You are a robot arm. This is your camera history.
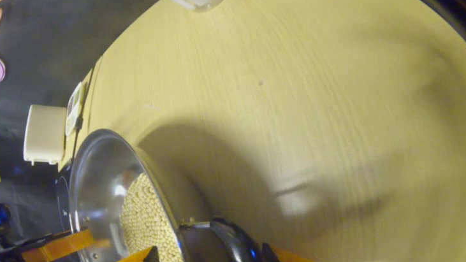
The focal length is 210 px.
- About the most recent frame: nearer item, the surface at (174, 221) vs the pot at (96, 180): surface at (174, 221)
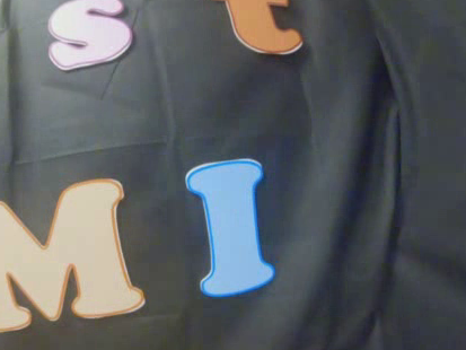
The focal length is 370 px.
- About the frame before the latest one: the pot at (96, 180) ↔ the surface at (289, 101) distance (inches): 10.7
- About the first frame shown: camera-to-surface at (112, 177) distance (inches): 9.6
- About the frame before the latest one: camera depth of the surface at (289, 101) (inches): 6.6
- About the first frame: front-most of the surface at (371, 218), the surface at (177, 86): surface at (371, 218)
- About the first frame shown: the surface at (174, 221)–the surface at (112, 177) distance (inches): 7.7
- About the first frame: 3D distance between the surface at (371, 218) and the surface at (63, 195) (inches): 24.7
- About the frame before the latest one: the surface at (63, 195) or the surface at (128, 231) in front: surface at (128, 231)
